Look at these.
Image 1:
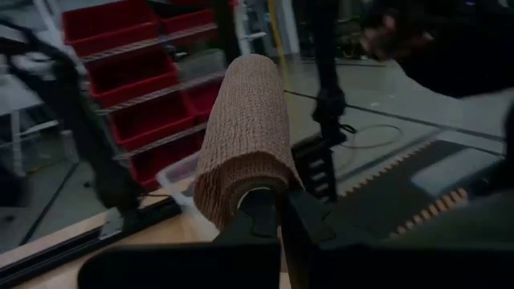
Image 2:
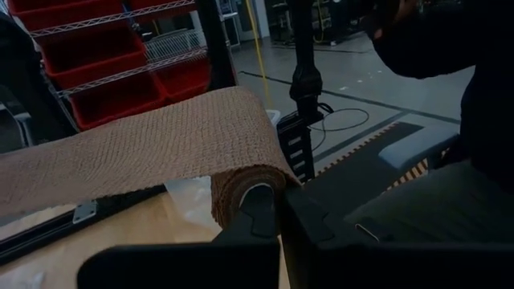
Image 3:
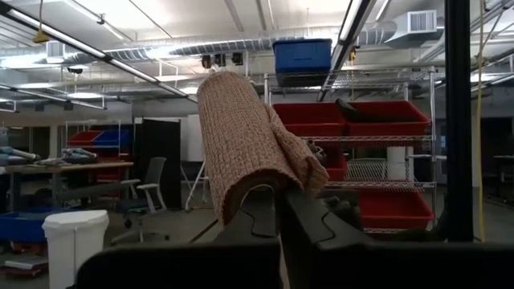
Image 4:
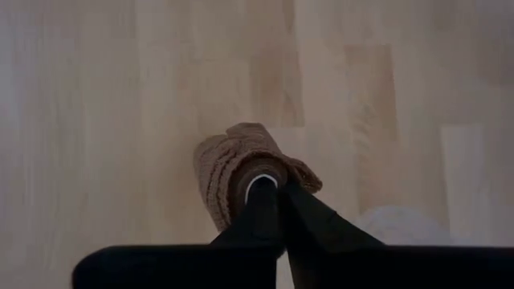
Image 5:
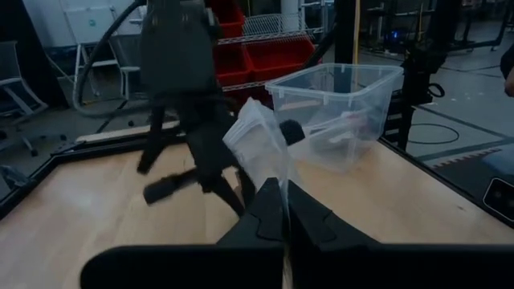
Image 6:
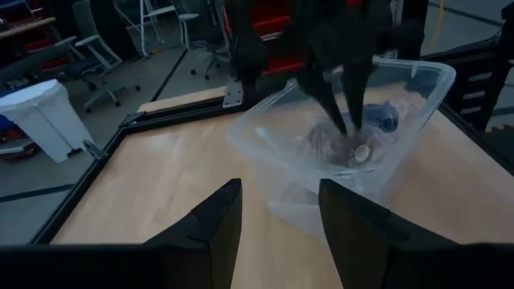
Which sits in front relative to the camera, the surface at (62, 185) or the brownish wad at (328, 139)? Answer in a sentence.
The brownish wad at (328, 139) is nearer the lens.
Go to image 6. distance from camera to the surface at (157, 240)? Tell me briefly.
About 0.06 metres from the camera.
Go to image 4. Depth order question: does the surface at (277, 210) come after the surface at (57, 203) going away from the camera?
no
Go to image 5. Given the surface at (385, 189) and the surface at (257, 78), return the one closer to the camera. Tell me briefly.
Looks like the surface at (385, 189).
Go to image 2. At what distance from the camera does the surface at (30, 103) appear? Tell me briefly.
Roughly 0.46 metres from the viewpoint.
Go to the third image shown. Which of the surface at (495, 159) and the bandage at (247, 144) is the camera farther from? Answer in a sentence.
It's the surface at (495, 159).
